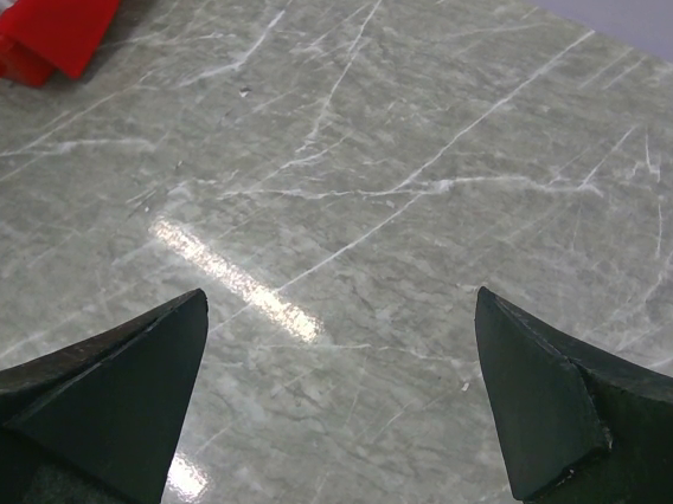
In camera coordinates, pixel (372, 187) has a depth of 17.5 inches.
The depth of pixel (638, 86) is 18.7 inches.
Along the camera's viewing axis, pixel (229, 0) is 21.7 inches out.
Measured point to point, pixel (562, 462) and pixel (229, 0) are 23.7 inches apart.
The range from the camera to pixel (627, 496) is 2.6 inches.
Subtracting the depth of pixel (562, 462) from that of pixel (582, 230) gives 13.0 inches.
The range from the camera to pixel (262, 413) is 14.7 inches.
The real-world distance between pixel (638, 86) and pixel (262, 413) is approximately 19.5 inches.
